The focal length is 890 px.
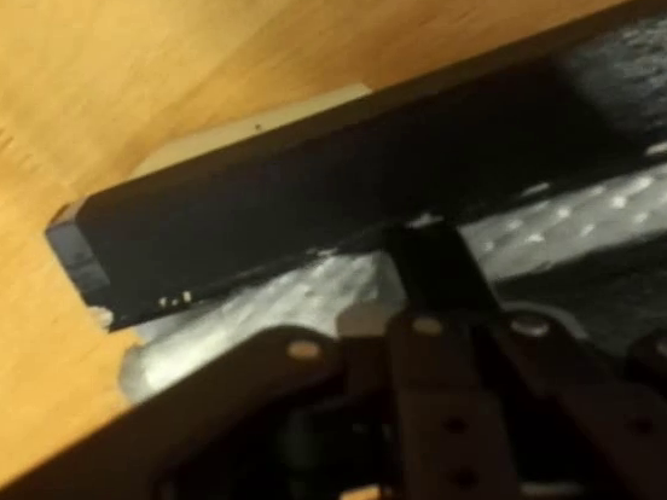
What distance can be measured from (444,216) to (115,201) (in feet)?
0.214

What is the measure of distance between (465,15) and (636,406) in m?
0.126

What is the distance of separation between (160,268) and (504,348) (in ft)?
0.263

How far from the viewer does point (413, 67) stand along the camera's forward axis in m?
0.214

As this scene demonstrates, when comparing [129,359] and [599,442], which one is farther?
[129,359]

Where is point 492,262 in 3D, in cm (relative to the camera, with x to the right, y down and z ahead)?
(3.0, 0.2, 17.2)

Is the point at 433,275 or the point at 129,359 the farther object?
the point at 129,359

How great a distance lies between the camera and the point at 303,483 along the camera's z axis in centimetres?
12.5

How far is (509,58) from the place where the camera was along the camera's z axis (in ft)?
0.523

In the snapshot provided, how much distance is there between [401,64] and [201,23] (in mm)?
50

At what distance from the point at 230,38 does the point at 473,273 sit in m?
0.098

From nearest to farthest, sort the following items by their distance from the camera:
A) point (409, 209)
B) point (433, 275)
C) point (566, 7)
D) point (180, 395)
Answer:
1. point (180, 395)
2. point (433, 275)
3. point (409, 209)
4. point (566, 7)

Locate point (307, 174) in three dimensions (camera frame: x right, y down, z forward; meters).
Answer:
(-0.005, -0.014, 0.167)

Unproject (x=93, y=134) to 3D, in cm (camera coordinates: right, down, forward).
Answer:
(-6.3, -3.0, 22.8)

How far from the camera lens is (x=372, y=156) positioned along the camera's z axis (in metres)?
0.165

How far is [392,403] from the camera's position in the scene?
0.104 metres

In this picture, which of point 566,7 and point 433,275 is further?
point 566,7

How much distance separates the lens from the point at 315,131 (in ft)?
0.548

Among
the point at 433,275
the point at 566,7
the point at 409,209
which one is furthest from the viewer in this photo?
the point at 566,7

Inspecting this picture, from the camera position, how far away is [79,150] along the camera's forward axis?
23.0 cm

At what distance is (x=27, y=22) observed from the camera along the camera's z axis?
0.704 ft

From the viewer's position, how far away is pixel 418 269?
150 mm

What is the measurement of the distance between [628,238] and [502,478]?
8.8 centimetres
